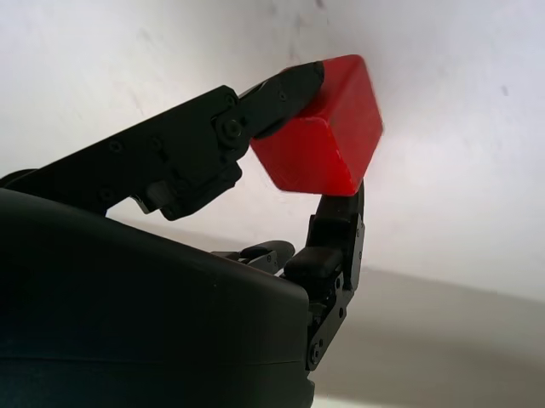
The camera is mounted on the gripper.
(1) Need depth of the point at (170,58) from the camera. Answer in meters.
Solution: 0.251 m.
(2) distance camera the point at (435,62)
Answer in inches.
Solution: Approximately 8.6 in.
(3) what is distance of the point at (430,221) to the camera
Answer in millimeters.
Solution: Estimated at 440 mm.
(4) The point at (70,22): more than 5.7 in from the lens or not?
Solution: Yes.
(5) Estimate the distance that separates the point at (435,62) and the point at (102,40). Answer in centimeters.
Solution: About 23.8 cm, straight-line.
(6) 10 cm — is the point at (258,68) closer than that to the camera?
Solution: No.
